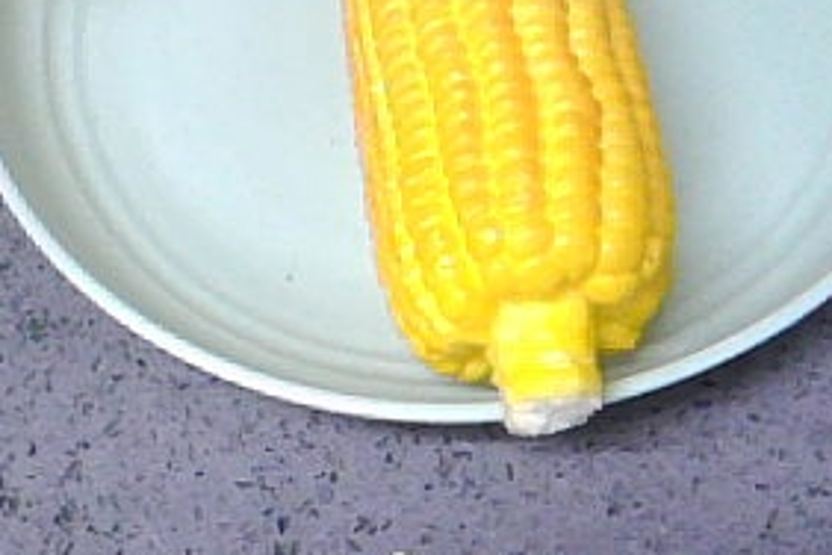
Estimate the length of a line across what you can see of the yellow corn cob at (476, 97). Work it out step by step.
Physical size ≈ 4.7 cm
Edges: (358, 115), (641, 73)
Apparent size = √((641 - 358)² + (115 - 73)²) = 286 px
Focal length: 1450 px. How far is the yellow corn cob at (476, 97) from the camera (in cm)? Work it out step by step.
Depth = focal length × physical size / apparent size = 1450 × 4.7 / 286 = 23.8 cm
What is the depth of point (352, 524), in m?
0.26
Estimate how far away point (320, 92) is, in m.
0.29
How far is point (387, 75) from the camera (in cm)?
24.3
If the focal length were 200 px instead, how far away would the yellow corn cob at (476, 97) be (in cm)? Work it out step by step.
Depth = focal length × physical size / apparent size = 200 × 4.7 / 286 = 3.3 cm
